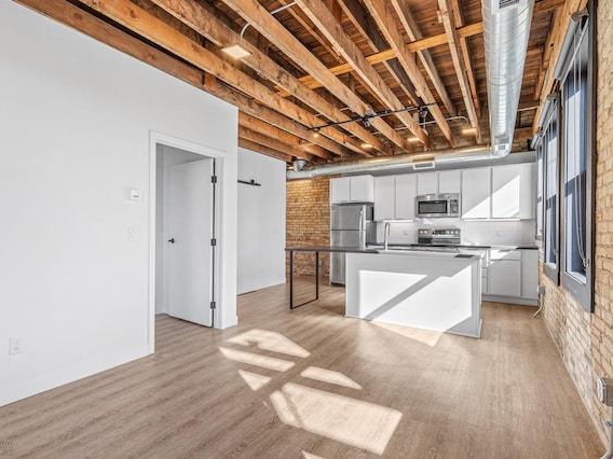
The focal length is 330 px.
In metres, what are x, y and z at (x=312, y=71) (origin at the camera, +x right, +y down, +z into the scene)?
(0.05, -1.55, 3.26)

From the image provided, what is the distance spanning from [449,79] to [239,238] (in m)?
4.20

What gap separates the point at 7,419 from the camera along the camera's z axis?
6.74 ft

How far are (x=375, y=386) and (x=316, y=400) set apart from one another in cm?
51

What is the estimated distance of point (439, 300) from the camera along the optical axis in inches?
157

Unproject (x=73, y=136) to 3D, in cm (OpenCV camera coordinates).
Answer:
(-187, -75, 261)

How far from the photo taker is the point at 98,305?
278cm

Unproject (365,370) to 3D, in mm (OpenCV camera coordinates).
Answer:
(502, 1215, 2886)

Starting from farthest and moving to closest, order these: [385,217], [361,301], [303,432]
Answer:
[385,217], [361,301], [303,432]

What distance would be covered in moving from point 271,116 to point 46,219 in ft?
10.6

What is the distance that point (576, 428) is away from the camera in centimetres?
208

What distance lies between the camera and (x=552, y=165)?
157 inches

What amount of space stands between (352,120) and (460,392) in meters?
3.54

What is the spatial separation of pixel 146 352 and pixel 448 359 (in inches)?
113

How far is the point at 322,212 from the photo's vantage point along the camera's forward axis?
8.39m

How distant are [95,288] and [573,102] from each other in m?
4.26

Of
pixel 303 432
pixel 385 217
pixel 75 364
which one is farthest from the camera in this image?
pixel 385 217

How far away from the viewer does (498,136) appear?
15.0ft

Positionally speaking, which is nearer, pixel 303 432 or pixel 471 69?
pixel 303 432

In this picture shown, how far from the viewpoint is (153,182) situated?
3.26 meters

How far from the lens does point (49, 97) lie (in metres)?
2.47

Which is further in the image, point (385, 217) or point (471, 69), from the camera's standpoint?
point (385, 217)
